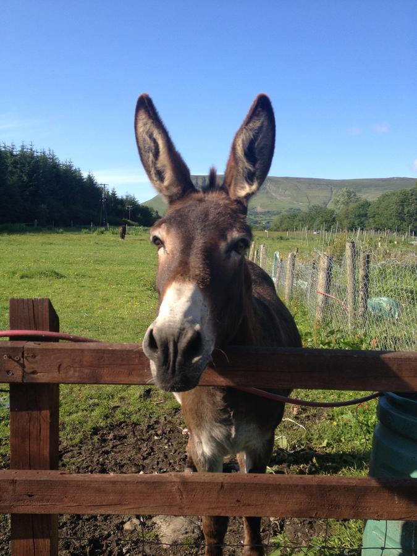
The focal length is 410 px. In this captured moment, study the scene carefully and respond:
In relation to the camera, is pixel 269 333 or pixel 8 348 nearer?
pixel 8 348

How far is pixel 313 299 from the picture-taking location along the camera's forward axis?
9648 millimetres

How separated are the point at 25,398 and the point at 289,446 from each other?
3.42 metres

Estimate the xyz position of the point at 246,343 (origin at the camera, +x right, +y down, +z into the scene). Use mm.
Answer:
(238, 416, 2570)

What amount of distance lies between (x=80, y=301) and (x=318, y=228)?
52.4 metres

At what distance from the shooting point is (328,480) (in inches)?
76.7

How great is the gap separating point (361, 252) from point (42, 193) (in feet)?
199

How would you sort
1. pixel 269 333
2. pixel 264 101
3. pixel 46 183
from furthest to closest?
pixel 46 183, pixel 269 333, pixel 264 101

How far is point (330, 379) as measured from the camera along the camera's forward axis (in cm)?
188

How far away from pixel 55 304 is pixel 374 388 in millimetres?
10326

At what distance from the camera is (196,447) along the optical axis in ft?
9.30

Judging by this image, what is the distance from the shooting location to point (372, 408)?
16.1 ft

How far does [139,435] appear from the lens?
15.4 feet

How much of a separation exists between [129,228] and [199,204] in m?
58.1

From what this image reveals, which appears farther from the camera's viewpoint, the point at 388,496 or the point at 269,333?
the point at 269,333

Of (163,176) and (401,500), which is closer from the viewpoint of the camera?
(401,500)

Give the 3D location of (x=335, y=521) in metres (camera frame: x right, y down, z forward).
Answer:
(1.03, 1.99, 3.32)

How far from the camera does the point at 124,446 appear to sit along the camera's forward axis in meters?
4.42

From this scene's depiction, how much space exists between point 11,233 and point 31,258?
21.6 meters

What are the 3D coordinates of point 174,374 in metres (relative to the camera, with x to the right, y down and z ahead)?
(-0.14, 0.39, 1.65)

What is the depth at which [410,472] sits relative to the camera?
2180 mm

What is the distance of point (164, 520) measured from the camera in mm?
3328

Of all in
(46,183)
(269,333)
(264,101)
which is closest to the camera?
(264,101)
